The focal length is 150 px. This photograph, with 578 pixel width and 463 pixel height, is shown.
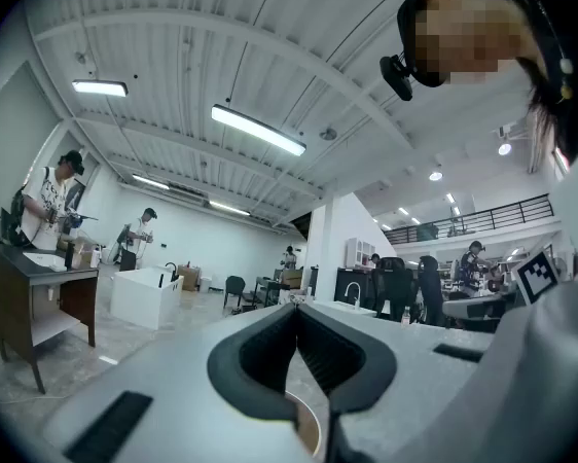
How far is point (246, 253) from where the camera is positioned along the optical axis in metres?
4.706

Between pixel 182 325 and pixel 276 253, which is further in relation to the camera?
pixel 276 253

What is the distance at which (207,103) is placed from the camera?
1.454 metres

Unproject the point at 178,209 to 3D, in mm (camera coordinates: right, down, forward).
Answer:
(-3258, -641, 4001)

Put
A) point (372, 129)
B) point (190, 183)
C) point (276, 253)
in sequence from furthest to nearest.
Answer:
1. point (276, 253)
2. point (190, 183)
3. point (372, 129)

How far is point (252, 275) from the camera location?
4736 mm

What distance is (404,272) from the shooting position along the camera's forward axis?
142.6 cm

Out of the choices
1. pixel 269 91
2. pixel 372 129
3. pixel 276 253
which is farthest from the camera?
pixel 276 253

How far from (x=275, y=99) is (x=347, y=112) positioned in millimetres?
806

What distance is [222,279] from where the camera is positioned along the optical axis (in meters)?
4.356

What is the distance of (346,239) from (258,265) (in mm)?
2804

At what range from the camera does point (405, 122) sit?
1.277 meters

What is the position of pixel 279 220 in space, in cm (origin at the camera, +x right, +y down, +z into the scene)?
(-29.0, -32.1, 456.3)

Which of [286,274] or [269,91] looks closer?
[269,91]

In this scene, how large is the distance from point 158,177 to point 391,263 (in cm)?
510.4

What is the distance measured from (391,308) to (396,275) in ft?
1.207

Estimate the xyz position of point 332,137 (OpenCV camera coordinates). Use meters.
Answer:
(0.437, -0.946, 1.379)

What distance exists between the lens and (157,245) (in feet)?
11.969

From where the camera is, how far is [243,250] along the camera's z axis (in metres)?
4.675

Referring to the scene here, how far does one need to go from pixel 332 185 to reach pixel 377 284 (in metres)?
1.821

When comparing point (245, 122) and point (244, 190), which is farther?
point (244, 190)

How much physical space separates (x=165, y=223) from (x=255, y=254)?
2875 millimetres

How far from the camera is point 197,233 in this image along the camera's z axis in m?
4.186
